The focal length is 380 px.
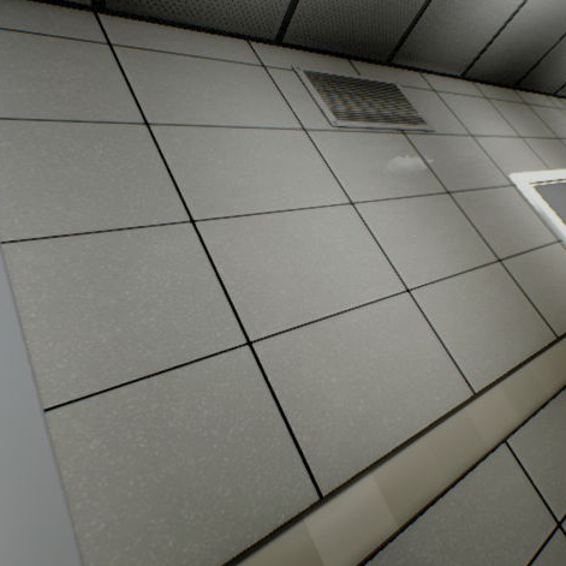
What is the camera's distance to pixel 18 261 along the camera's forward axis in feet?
3.37

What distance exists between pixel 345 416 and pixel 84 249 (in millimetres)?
949

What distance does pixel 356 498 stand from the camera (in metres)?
1.04

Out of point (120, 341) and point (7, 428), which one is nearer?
point (7, 428)

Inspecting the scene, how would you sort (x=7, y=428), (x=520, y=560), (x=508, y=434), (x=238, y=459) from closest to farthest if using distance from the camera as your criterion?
(x=7, y=428), (x=238, y=459), (x=520, y=560), (x=508, y=434)

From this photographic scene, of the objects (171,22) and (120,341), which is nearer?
(120,341)

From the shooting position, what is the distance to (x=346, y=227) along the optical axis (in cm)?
172

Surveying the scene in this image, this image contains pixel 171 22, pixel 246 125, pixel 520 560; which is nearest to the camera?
pixel 520 560

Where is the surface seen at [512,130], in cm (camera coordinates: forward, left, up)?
(341, -197, 131)

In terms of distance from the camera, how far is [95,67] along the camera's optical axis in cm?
156

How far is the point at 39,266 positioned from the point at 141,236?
31 centimetres

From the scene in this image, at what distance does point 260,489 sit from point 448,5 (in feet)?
10.4

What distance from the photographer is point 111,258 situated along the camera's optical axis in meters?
1.15

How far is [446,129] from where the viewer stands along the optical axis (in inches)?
110

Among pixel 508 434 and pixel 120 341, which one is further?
pixel 508 434

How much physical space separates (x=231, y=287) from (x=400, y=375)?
693 millimetres

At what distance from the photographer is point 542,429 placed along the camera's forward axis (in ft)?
5.19

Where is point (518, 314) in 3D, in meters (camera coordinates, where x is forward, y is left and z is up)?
(1.95, -1.17, -0.16)

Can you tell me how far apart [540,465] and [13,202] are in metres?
2.03

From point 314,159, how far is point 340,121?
44cm

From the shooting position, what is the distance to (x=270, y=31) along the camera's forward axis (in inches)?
87.7

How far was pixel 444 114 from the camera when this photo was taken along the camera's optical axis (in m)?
2.92

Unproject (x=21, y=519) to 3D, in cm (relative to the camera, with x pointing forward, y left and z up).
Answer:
(70, 49, -44)
